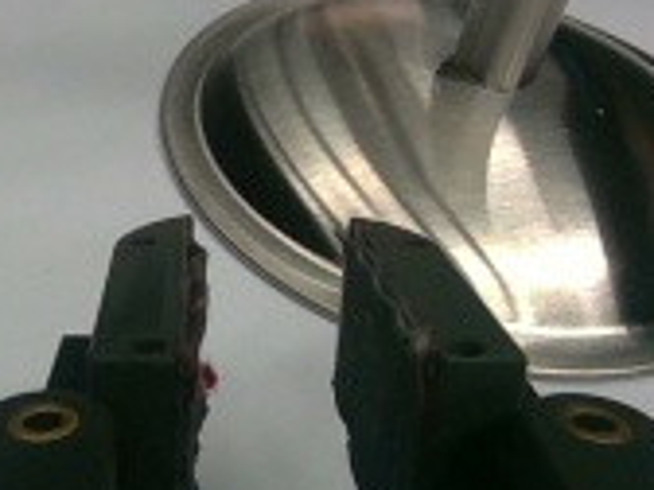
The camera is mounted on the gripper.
### So how far away from us is the spot at [434, 390] in this picture?
A) 39.6 centimeters B) 23.0 centimeters C) 7.7 centimeters D) 13.3 centimeters
C

### Give the depth of the spot at [282, 320] relative to the camera.
A) 16.0 centimeters B) 32.7 centimeters
A

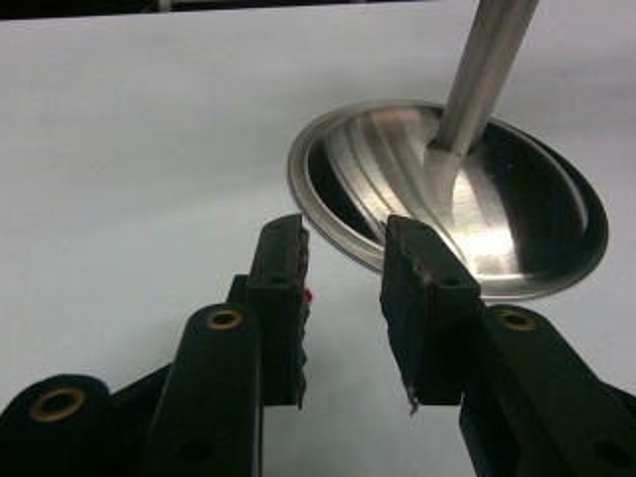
### So how far away from us is the spot at [86, 309] in this picture?
A) 13.8 centimeters B) 25.1 centimeters C) 45.5 centimeters
A

### Give the depth of the spot at [428, 418] relative to the camera.
A) 24.2 centimeters B) 12.5 centimeters
B

